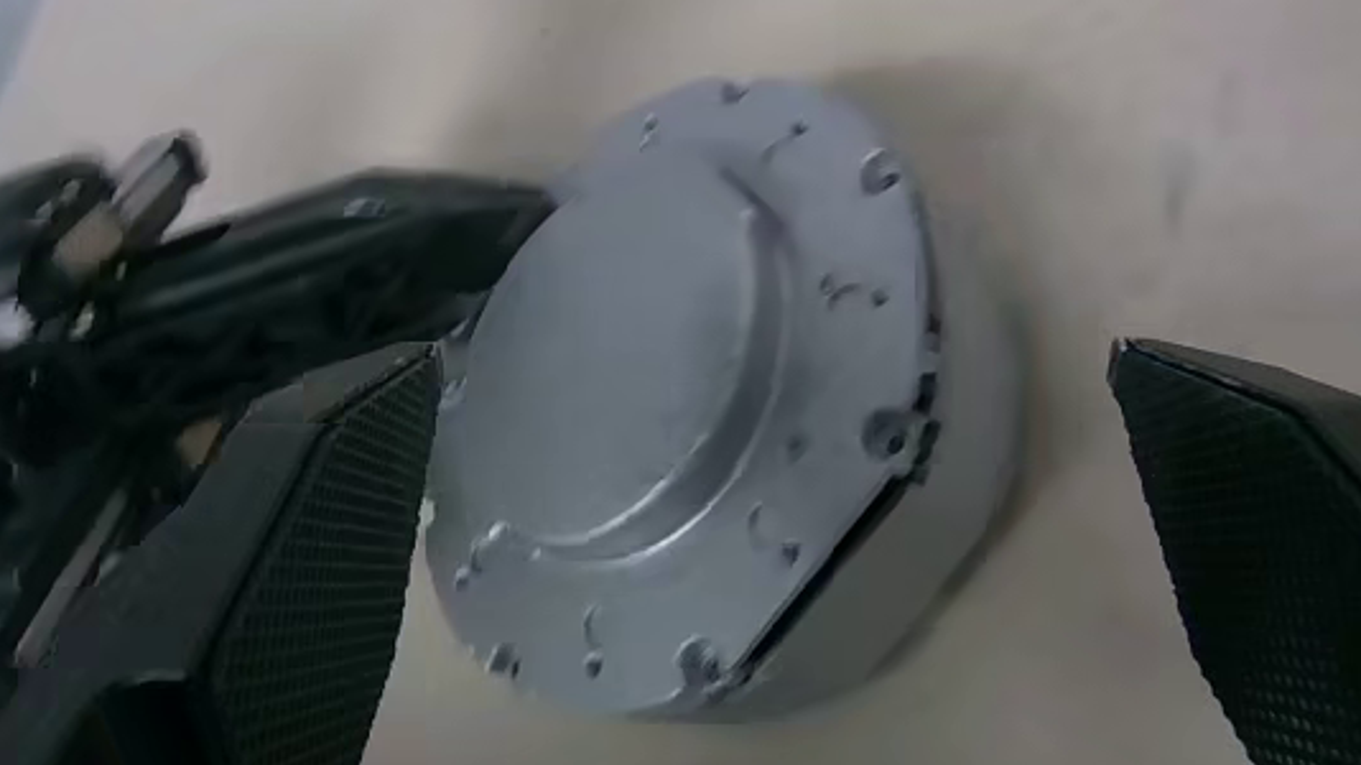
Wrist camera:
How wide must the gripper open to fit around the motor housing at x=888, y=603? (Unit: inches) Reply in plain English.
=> Maybe 3.0 in.
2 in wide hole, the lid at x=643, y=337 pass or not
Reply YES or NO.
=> NO.
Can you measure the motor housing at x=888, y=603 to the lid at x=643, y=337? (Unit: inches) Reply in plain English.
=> The distance is about 1.8 in.
